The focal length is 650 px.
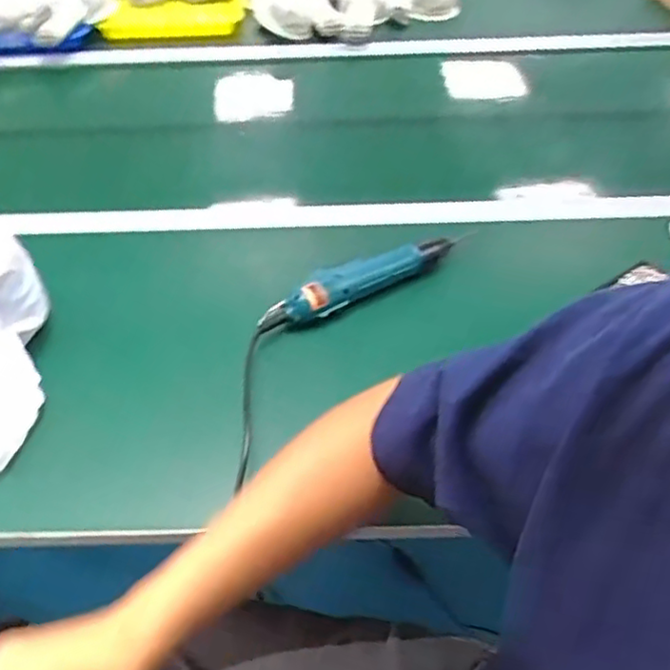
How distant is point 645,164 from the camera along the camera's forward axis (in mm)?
1021

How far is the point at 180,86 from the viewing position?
3.580ft

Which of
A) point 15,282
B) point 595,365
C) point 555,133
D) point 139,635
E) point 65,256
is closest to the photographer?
point 595,365

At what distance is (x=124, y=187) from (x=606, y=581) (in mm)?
964

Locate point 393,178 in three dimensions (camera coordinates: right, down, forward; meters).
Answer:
(0.081, -0.227, 1.019)

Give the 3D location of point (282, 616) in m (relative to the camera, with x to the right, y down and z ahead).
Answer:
(-0.056, 0.297, 0.661)

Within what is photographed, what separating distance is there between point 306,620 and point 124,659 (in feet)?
1.075

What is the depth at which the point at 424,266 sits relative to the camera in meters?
0.730

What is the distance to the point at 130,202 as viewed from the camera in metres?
1.109

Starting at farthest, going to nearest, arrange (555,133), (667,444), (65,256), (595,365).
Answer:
(555,133)
(65,256)
(595,365)
(667,444)

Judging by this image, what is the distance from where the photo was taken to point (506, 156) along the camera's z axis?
3.311 ft

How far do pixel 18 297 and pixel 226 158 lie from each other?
0.486 m

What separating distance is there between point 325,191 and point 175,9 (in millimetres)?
432

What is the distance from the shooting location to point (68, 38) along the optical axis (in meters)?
1.050

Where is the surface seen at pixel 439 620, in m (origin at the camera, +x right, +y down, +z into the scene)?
(0.163, 0.454, 1.018)

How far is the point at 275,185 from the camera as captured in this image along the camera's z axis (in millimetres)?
1045

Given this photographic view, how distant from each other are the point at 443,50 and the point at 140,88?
493 millimetres

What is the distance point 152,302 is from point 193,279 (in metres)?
0.060

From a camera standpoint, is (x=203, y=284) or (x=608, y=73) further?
(x=608, y=73)

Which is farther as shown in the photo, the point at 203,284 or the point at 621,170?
the point at 621,170

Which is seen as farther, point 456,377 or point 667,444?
point 456,377

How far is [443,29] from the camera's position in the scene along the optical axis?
1.199m

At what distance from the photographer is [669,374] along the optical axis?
0.871ft
